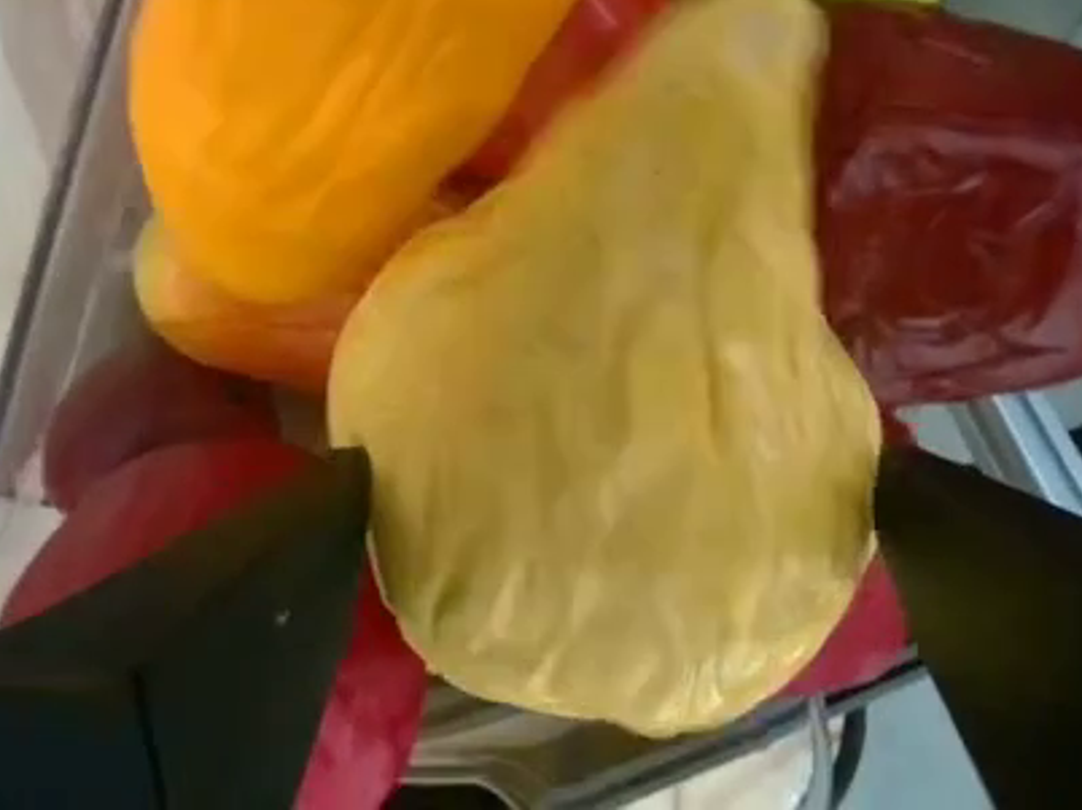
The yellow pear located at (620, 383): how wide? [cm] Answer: About 6.5 centimeters, judging by the image.
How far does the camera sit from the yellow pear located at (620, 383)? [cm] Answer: The depth is 10.1 centimeters.
